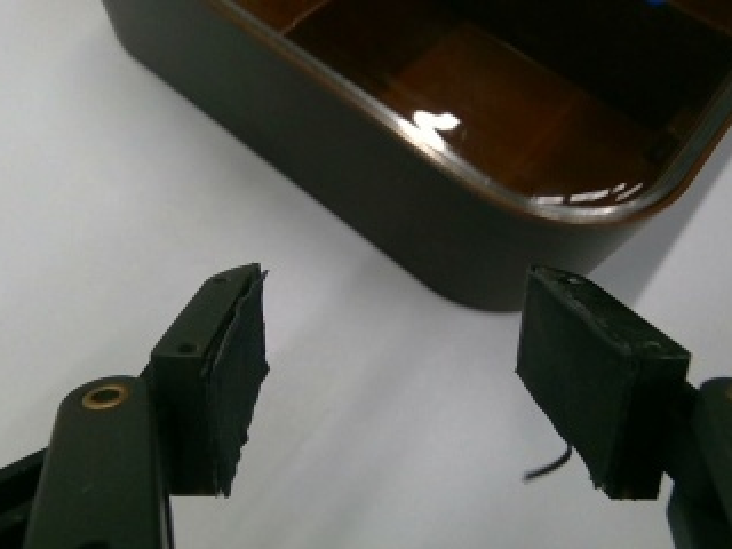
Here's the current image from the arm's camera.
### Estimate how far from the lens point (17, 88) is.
21.2 centimeters.

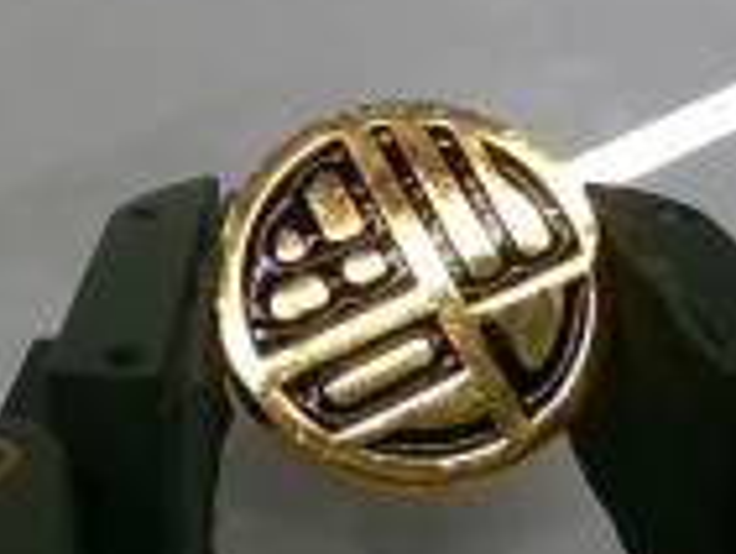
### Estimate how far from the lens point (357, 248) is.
9.0 centimeters.

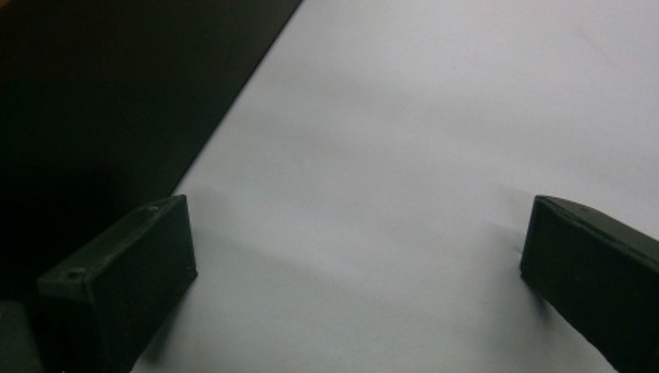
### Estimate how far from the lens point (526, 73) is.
12.5 centimeters.

